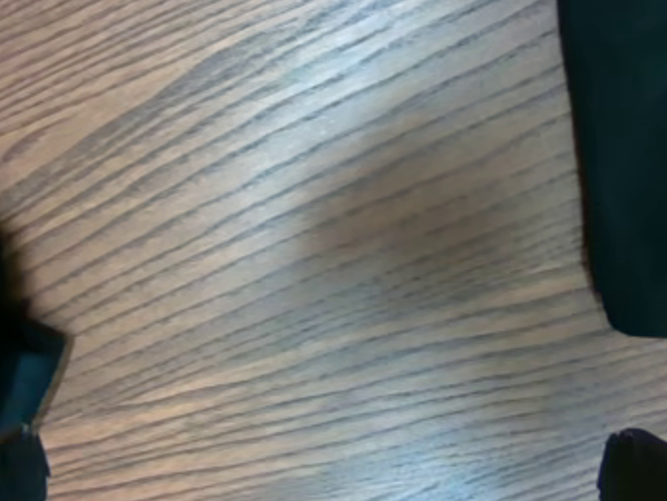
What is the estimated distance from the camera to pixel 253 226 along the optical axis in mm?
246

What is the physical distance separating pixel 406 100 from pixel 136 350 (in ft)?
0.497

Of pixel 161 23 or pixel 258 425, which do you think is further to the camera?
pixel 258 425

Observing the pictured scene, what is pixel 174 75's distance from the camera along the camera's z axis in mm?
237

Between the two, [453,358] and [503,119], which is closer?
[503,119]

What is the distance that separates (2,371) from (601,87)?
264 mm

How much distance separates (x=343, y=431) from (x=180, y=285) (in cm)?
9.0

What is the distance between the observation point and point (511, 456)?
0.832 feet

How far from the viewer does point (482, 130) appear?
0.229 metres

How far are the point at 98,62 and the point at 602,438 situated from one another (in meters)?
0.248

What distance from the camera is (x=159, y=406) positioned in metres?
0.267

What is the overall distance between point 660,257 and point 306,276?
12.9 cm

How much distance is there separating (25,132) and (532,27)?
201mm

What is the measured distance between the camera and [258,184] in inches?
9.52

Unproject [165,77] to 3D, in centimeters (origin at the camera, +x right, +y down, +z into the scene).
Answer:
(-6.5, -6.7, 23.7)

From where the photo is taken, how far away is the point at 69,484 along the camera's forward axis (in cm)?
28.0

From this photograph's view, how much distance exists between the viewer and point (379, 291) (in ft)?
0.806

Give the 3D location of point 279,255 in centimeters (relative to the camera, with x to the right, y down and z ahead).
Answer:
(-2.1, 0.2, 24.7)

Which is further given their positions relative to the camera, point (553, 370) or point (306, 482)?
point (306, 482)

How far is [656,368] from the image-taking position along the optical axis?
24.0cm

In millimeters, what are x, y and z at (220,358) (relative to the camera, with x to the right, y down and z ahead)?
(-47, 45, 259)
